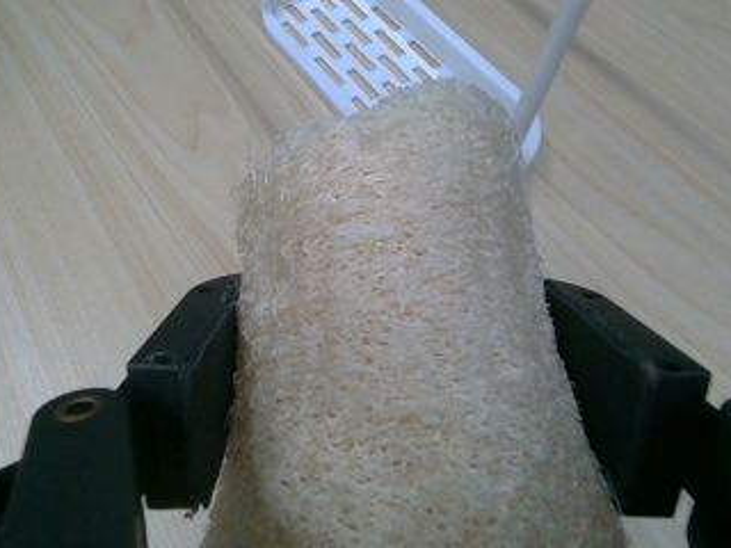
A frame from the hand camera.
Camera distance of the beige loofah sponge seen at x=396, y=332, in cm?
7.1
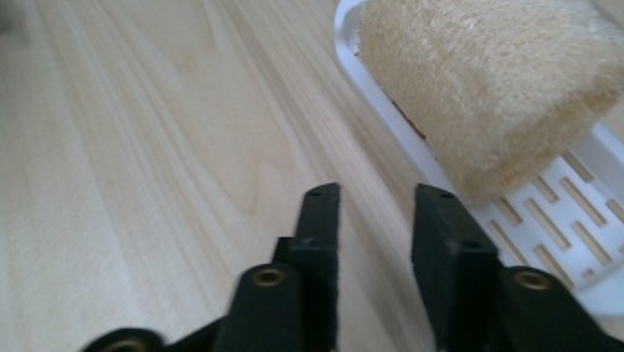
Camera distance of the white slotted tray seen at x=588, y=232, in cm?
13.6
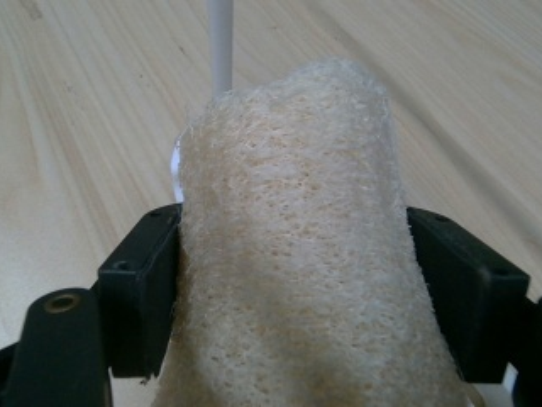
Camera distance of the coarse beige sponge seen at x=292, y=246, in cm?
7.1
